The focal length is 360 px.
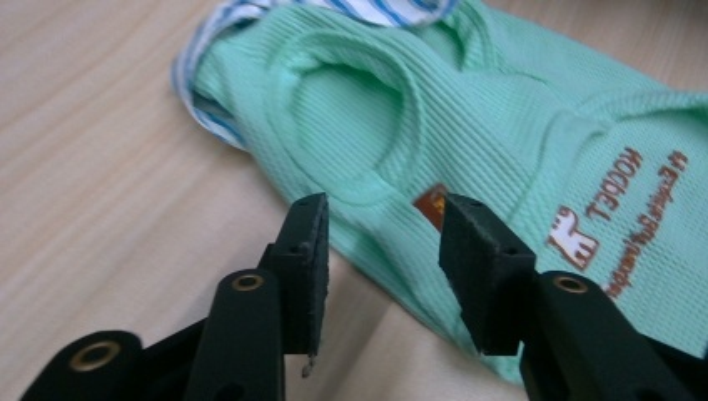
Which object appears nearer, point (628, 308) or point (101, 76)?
point (628, 308)

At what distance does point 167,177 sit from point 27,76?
3.35 inches

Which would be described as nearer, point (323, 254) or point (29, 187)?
point (323, 254)

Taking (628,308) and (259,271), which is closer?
(259,271)

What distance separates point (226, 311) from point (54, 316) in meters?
0.105

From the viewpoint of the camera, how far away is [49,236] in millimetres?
133

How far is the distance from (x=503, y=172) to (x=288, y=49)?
0.348 feet

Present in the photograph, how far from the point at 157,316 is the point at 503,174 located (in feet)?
0.449

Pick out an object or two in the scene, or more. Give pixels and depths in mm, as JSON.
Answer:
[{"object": "green cloth", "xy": [501, 117], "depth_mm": 157}]

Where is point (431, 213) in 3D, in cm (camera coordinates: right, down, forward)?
(3.1, 0.5, 14.4)

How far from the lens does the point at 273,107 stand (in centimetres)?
15.4

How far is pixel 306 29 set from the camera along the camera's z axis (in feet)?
0.524

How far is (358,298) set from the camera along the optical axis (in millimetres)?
132

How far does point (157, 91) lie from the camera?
16.1 centimetres

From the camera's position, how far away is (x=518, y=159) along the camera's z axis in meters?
0.143

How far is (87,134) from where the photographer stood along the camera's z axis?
0.150 meters

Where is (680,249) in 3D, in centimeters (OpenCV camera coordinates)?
(13.4, 2.0, 14.8)

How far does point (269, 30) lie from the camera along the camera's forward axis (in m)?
0.160
